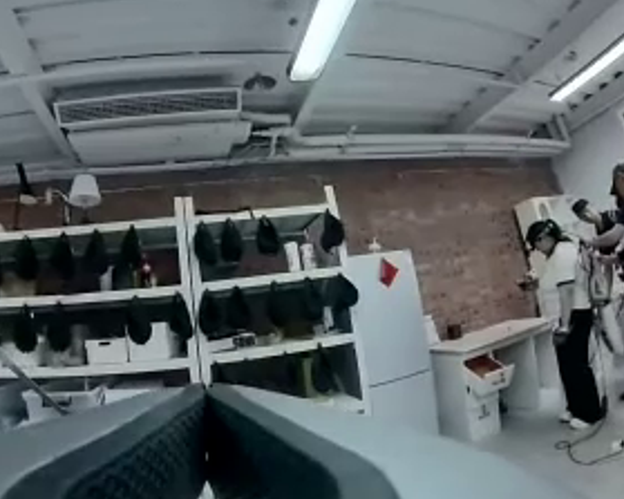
Behind pixel (220, 280), at a greater camera distance, sits pixel (399, 379), by 37 cm.
Behind pixel (197, 298), at a greater camera distance, sits pixel (466, 139), by 167 cm.
Behind pixel (90, 332), at a greater camera distance, sits pixel (475, 12), by 54 cm.
In camera coordinates, pixel (450, 233) has a depth of 399 cm.
Pixel (466, 139) lies at a distance from pixel (90, 332) of about 401 cm.
The 3D distance between pixel (399, 379) and pixel (475, 12) comes to 280 cm.
Pixel (220, 280) lies at a distance from pixel (197, 298) of about 20 cm.
